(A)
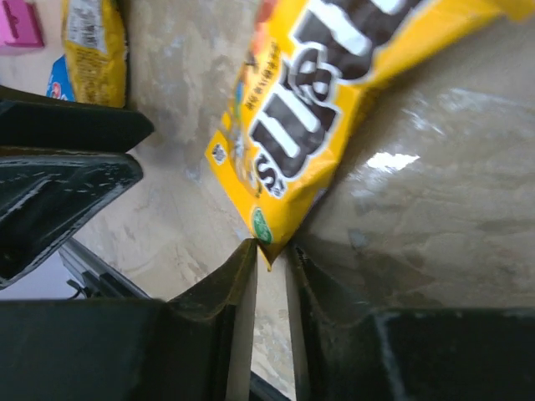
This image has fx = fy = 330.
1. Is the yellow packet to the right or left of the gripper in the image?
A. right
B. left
B
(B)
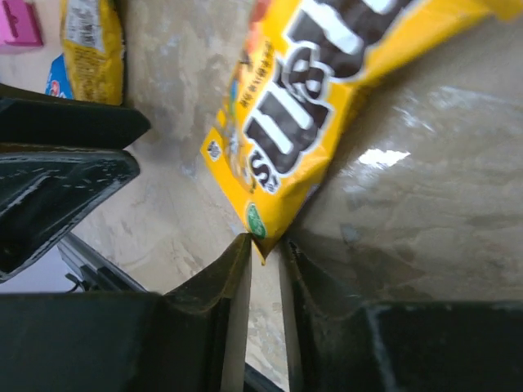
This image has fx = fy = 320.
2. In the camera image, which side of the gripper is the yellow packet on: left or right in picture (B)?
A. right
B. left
B
